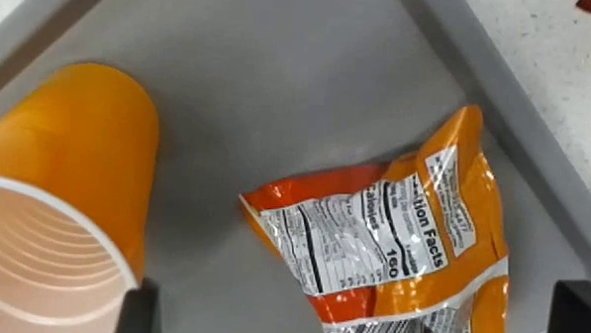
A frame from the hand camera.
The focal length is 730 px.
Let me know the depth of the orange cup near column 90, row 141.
approximately 250 millimeters
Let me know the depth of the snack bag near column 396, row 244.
approximately 319 millimeters
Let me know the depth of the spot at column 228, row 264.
approximately 361 millimeters
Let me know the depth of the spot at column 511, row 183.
approximately 328 millimeters
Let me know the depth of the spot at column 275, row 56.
approximately 304 millimeters
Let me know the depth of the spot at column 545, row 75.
approximately 307 millimeters
